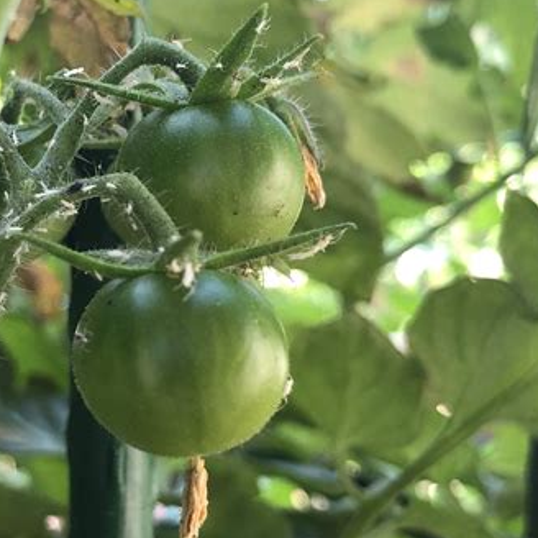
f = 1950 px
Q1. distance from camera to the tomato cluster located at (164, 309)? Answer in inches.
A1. 10.7

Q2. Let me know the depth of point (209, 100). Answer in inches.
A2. 11.5

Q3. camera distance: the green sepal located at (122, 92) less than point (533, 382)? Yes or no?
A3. Yes

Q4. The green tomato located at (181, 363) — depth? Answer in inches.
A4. 10.6

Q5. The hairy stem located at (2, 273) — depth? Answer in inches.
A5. 11.2

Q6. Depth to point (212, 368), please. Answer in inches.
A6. 10.6

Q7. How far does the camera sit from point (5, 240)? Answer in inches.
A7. 11.0

